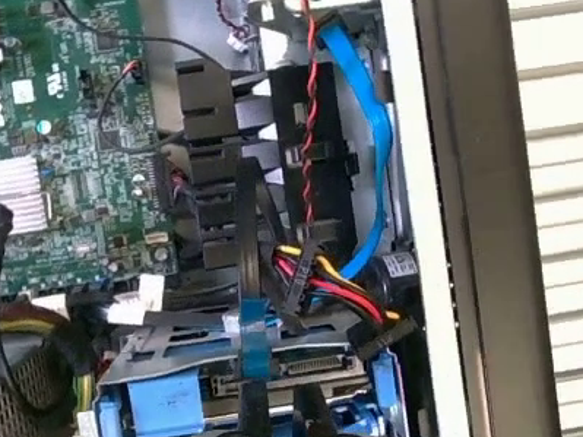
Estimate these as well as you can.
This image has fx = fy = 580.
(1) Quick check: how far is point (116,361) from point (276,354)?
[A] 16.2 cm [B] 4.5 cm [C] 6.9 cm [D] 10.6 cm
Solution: [C] 6.9 cm
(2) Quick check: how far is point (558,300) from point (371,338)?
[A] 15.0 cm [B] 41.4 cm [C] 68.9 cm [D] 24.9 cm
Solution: [D] 24.9 cm
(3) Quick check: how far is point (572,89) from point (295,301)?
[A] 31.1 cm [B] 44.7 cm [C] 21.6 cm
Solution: [A] 31.1 cm
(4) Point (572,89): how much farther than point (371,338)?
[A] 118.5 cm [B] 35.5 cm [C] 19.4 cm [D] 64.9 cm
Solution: [C] 19.4 cm
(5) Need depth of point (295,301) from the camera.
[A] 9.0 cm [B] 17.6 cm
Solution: [B] 17.6 cm
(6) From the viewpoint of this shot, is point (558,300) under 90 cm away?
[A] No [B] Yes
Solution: [B] Yes
